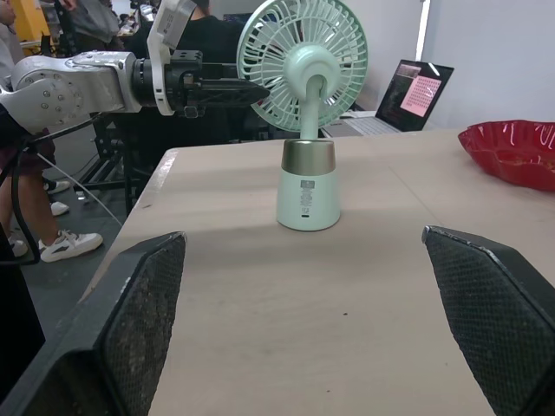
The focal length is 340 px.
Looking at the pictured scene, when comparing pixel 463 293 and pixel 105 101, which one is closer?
pixel 463 293

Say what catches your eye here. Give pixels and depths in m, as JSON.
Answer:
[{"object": "fan", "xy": [309, 181], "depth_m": 0.378}]

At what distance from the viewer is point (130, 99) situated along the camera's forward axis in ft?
1.090

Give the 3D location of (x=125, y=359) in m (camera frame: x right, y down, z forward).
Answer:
(-0.028, 0.027, 0.061)

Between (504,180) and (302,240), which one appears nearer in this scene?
(302,240)

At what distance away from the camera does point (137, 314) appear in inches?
2.62

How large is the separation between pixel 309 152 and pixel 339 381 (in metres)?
0.225

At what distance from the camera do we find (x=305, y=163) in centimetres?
37.0

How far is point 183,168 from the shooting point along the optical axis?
22.03 inches

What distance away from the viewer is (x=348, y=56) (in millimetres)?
346

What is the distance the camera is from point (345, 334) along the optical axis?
0.858ft

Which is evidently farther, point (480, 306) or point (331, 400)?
point (331, 400)

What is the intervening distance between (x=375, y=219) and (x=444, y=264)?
322mm

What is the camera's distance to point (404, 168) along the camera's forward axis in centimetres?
53.6

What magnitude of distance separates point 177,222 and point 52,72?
0.644 feet

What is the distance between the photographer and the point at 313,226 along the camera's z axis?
0.385 m

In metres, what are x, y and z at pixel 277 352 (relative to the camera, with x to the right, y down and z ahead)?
(-0.002, 0.105, 0.250)

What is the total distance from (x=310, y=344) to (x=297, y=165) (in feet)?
0.628
